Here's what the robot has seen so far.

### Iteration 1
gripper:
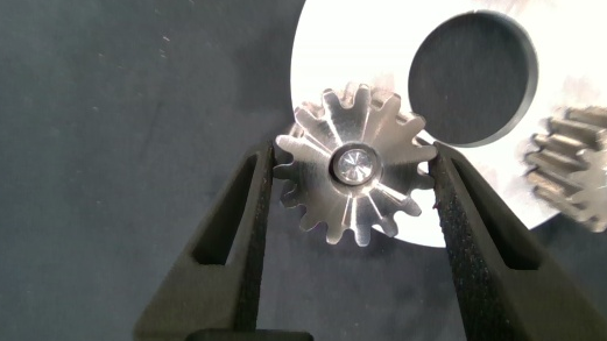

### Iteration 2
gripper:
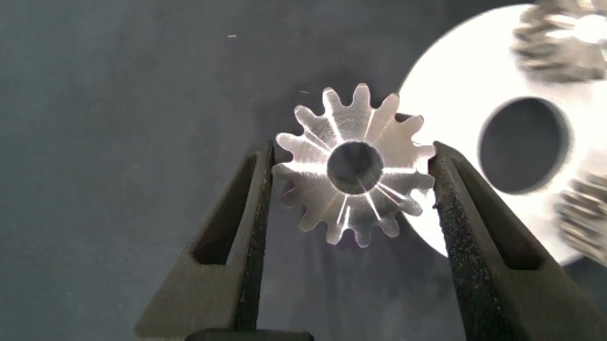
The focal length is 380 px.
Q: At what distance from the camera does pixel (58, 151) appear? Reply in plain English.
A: The depth is 19.3 cm.
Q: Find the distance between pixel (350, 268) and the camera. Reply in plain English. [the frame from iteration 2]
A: That's 21.0 cm.
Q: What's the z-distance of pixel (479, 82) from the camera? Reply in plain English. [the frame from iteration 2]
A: I'd say 18.8 cm.
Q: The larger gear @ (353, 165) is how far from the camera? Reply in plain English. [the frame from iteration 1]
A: Estimated at 11.6 cm.
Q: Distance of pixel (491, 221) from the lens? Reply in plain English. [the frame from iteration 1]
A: That's 9.1 cm.
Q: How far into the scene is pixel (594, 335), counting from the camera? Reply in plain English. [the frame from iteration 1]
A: 6.3 cm, roughly.
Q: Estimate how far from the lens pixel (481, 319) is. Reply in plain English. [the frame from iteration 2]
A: 8.0 cm, roughly.
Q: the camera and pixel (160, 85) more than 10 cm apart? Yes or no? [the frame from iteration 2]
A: yes
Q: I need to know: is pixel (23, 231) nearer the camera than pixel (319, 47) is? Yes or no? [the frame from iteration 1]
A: no
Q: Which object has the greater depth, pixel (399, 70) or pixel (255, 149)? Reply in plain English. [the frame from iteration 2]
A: Pixel (399, 70) is further away.
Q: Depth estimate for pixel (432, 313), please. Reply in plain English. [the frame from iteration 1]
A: It's 18.0 cm away.
